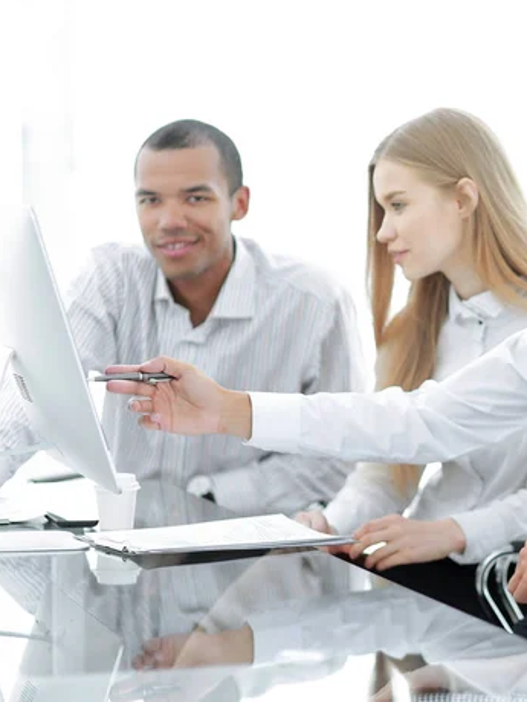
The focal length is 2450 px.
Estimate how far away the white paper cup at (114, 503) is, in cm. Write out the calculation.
Endpoints: (117, 472), (117, 530)
Real size ≈ 8.3 cm
Apparent size = 530 − 472 = 58 px
Distance from the camera = focal length × real size ÷ apparent size = 2450 × 8.3 ÷ 58 = 350.6 cm
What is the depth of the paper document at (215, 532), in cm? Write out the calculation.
Endpoints: (94, 547), (338, 535)
Real size ≈ 34.4 cm
Apparent size = √((338 − 94)² + (547 − 535)²) = 244 px
Distance from the camera = focal length × real size ÷ apparent size = 2450 × 34.4 ÷ 244 = 345.4 cm
